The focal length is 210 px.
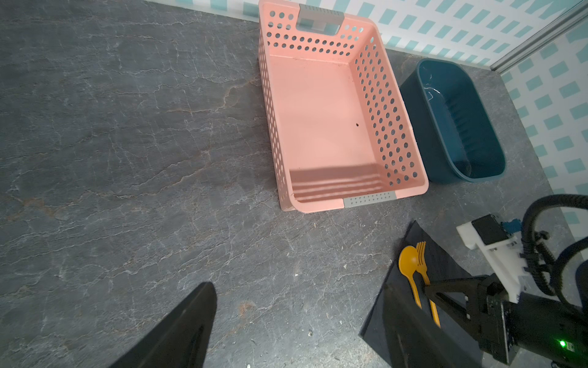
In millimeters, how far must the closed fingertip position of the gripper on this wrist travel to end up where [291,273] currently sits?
201

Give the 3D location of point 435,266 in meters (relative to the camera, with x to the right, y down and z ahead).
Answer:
(0.240, 0.143, 0.355)

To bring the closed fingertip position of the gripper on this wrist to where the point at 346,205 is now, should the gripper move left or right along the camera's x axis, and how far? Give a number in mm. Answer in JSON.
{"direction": "right", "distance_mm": 58}

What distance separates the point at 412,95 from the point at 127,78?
0.480 m

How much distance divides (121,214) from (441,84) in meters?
0.635

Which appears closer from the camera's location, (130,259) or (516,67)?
(130,259)

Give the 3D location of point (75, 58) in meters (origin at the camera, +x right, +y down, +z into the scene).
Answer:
(-0.300, -0.150, 0.277)

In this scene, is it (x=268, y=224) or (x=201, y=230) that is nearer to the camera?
(x=201, y=230)

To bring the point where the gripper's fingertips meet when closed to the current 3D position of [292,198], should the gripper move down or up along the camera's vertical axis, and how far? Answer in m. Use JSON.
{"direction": "up", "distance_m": 0.030}

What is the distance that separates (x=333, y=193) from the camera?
0.334m

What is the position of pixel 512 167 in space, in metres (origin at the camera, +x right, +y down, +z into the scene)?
(0.539, -0.024, 0.514)

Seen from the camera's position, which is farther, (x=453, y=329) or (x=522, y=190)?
(x=522, y=190)

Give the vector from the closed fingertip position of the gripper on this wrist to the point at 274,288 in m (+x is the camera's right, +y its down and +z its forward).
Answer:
(-0.029, 0.085, 0.176)

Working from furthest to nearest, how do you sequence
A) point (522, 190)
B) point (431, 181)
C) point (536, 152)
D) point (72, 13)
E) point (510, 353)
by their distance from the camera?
point (536, 152)
point (522, 190)
point (431, 181)
point (72, 13)
point (510, 353)

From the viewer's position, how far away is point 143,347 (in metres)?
0.060

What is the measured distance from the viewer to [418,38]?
0.533 m

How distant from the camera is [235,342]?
241mm

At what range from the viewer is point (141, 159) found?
266mm

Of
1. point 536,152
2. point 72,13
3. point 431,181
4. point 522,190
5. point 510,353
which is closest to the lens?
point 510,353

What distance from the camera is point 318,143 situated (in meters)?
0.352

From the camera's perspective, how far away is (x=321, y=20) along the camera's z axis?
1.111ft

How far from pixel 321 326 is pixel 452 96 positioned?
526 mm

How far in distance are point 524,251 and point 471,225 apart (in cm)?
5.1

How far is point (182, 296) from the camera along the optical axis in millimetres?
238

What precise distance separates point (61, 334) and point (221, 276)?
15.1 centimetres

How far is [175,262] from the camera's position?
246mm
